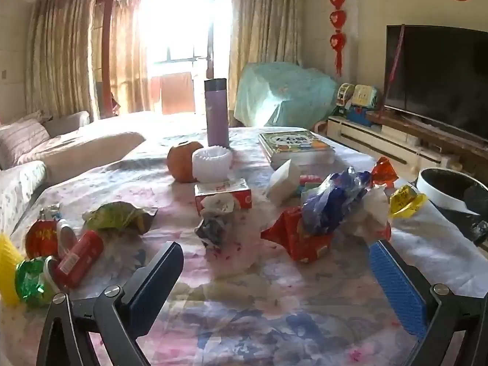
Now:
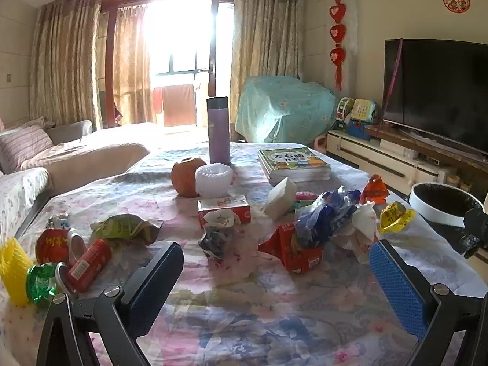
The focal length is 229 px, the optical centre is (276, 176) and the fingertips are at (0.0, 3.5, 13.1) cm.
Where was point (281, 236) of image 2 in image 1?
[287, 222]
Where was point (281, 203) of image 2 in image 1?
[284, 186]
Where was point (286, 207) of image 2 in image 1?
[290, 191]
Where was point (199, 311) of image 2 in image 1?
[196, 307]
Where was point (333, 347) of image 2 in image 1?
[346, 345]
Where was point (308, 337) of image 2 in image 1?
[318, 335]
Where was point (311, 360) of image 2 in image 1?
[323, 361]
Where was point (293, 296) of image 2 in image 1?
[300, 289]
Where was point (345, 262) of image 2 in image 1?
[356, 250]
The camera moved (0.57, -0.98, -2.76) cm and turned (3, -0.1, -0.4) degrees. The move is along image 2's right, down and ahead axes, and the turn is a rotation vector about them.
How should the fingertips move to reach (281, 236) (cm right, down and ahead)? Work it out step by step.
Same point in image 1: (287, 222)
Lens distortion: small
Corrected for the turn = (287, 222) rotated by (-3, 0.1, 0.4) degrees = (287, 235)
Shift in x = 287 − 281 = 6 px, too small to triangulate
Estimated depth ≈ 28.8 cm
Right of the camera ≈ 0.6 cm
Down from the camera ≈ 7.8 cm
From the fingertips = (right, down, depth) − fingertips = (0.6, 7.8, 28.8) − (0.0, 3.5, 13.1) = (0.6, 4.3, 15.7) cm
Between the fingers? no
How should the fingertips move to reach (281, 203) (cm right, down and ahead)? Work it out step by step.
Same point in image 1: (284, 186)
Lens distortion: small
Corrected for the turn = (284, 186) rotated by (-3, 0.1, 0.4) degrees = (284, 198)
Shift in y = 198 − 203 = -5 px, too small to triangulate
Estimated depth ≈ 38.2 cm
Right of the camera ≈ 0.7 cm
Down from the camera ≈ 4.6 cm
From the fingertips = (right, down, depth) − fingertips = (0.7, 4.6, 38.2) − (0.0, 3.5, 13.1) = (0.7, 1.1, 25.1) cm
Between the fingers? no
